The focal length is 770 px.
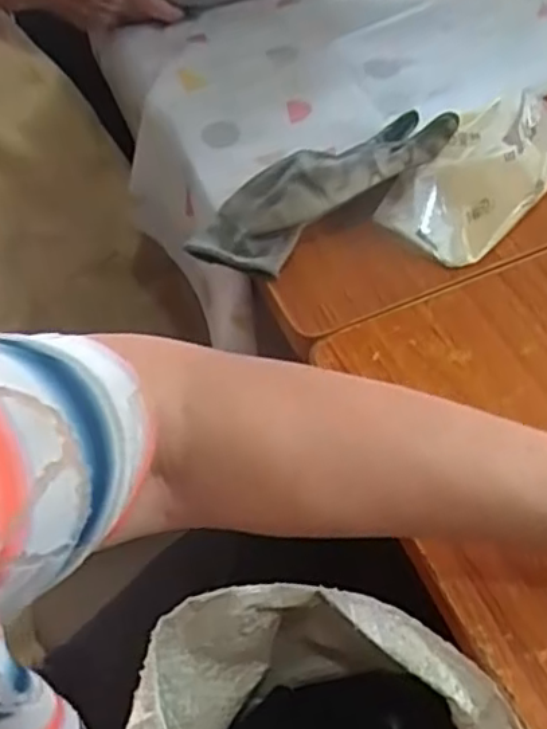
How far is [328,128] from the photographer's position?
65.8cm

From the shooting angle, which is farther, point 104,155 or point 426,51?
point 104,155

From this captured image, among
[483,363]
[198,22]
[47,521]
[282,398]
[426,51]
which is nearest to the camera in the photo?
[47,521]

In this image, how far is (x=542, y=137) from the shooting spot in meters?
0.556

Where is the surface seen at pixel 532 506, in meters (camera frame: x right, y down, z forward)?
(0.114, 0.063, 0.328)

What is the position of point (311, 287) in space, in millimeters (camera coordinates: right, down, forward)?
(28, -55, 555)

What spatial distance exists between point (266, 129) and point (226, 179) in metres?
0.056

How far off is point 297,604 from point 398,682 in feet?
0.469

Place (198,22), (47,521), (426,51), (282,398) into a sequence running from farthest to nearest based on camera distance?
(198,22) → (426,51) → (282,398) → (47,521)

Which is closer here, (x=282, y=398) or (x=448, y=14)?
(x=282, y=398)

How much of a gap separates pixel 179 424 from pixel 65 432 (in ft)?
0.176

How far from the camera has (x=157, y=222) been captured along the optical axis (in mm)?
734

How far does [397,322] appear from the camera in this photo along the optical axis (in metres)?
0.521

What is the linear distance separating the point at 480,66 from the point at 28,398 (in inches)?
22.86

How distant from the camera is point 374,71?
0.682 m

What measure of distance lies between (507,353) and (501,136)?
0.172m

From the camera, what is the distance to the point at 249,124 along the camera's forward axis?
663 mm

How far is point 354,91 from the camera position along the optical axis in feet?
2.189

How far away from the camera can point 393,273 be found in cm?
53.9

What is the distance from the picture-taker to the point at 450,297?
52.8 centimetres

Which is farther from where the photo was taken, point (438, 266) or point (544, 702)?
point (438, 266)

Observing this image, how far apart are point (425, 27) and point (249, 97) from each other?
7.29 inches

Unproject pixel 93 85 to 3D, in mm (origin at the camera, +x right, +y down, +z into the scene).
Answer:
(-193, -302, 859)
